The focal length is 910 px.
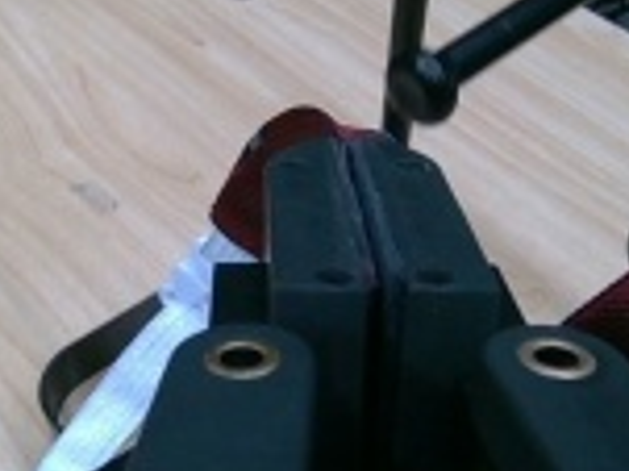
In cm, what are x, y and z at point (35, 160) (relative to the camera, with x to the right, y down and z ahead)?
(-12.0, -3.2, 38.3)

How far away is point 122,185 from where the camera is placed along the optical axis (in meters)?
0.38

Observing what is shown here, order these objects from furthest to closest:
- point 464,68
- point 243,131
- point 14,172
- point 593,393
1. point 243,131
2. point 14,172
3. point 464,68
4. point 593,393

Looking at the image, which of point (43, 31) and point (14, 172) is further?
point (43, 31)

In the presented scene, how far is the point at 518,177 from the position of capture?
1.285 ft

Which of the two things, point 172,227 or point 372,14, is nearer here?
point 172,227

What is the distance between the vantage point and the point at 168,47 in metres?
0.44

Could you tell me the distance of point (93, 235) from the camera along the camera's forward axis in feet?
1.17

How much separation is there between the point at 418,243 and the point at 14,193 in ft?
1.03

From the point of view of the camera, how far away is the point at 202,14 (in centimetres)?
45.8

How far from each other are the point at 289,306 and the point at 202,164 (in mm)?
312

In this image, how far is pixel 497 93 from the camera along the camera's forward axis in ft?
1.41

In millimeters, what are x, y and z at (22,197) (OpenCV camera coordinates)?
(-121, -16, 369)

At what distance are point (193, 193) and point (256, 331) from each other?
0.993 feet

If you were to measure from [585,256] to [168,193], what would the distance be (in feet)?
0.56

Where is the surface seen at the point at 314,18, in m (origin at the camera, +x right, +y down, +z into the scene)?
(-0.001, -0.112, 0.461)

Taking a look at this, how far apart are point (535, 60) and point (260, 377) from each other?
40.5 cm

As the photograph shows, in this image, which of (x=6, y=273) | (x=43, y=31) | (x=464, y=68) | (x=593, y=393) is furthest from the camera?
(x=43, y=31)

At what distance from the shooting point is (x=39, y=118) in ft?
1.32

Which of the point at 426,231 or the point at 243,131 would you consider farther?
the point at 243,131

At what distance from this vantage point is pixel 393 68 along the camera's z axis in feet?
0.44

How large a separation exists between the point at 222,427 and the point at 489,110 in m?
0.37

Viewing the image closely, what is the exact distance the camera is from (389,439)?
0.08m
